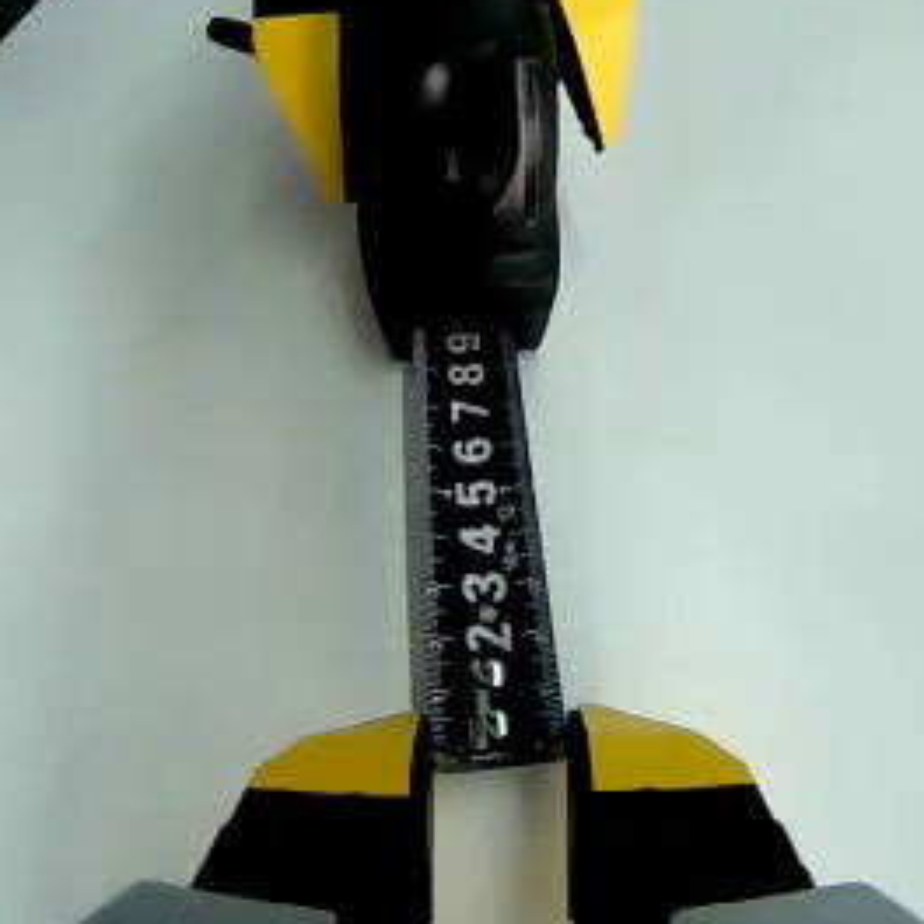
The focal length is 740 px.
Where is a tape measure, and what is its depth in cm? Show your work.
Position in the image: (481, 624)
Endpoints: (411, 555), (536, 538)
Apparent span = √((536 - 411)² + (555 - 538)²) = 126 px
Real span ≈ 2.3 cm
Distance from the camera = focal length · real span / apparent span = 740 · 2.3 / 126 = 13.5 cm
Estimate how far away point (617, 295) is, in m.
0.196
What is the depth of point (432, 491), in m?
0.136
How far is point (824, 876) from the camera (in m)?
0.105
